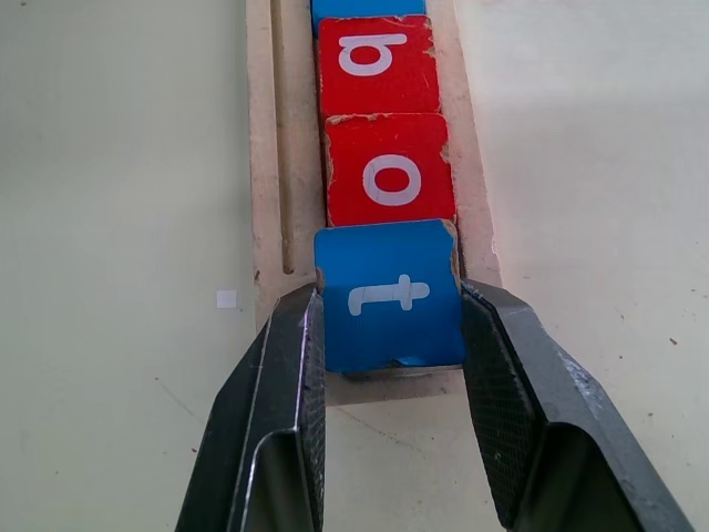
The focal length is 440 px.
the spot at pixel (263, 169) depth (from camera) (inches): 4.7
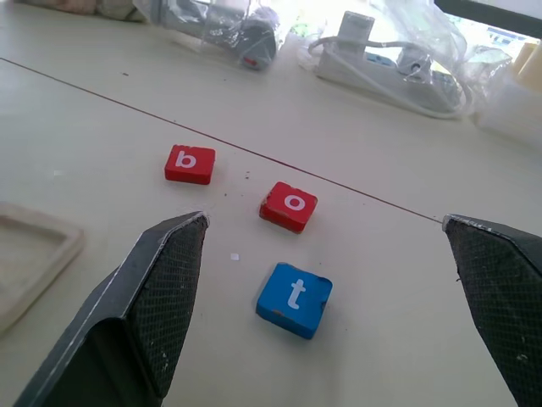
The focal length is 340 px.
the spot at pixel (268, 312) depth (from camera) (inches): 6.2
